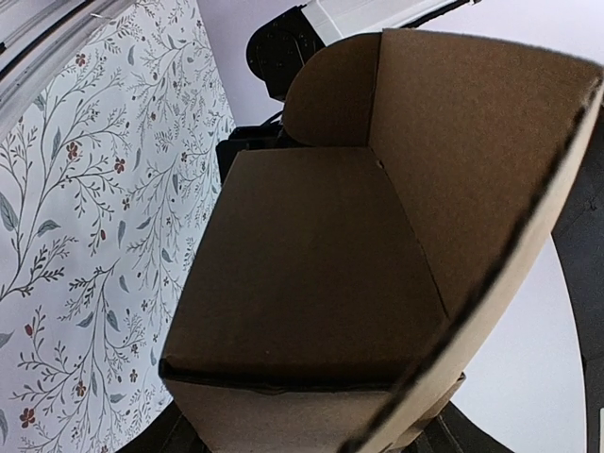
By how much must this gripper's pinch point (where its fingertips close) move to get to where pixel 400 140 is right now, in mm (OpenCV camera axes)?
(29, -79, 1)

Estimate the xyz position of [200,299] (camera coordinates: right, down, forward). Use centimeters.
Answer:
(-2.2, 1.6, 6.6)

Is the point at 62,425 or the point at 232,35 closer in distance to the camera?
the point at 62,425

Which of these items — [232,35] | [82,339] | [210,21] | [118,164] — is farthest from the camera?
[232,35]

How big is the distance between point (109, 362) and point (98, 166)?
21.5 centimetres

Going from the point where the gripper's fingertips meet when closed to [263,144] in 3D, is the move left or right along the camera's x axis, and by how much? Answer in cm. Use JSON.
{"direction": "left", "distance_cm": 2.4}

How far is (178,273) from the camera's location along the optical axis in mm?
470

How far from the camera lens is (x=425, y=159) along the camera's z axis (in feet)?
0.243

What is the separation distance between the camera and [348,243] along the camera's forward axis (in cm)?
7.9

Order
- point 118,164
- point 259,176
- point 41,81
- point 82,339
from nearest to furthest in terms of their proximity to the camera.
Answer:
1. point 259,176
2. point 41,81
3. point 82,339
4. point 118,164

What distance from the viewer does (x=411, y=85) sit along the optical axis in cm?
8.2

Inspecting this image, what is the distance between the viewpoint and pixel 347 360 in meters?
0.054

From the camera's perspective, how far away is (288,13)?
22.9 cm

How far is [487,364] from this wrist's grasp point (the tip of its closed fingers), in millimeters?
809

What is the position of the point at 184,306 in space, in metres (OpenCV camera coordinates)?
(-0.026, 0.018, 0.065)

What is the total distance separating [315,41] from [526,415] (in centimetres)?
103.9

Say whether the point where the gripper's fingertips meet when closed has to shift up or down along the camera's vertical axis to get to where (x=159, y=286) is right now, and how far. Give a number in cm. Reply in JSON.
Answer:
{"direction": "down", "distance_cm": 3.4}

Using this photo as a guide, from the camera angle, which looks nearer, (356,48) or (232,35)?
(356,48)

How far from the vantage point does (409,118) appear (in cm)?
8.5

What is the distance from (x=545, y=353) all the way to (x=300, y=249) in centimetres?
94.5

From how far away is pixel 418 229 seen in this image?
0.254 feet

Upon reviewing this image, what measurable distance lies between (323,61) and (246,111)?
2.147ft

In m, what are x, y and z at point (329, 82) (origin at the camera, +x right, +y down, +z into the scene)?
(0.011, -0.059, 0.125)

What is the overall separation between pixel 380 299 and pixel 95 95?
0.342m

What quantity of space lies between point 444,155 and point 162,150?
0.430m

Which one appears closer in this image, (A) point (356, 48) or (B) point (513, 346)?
(A) point (356, 48)

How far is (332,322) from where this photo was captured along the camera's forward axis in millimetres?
60
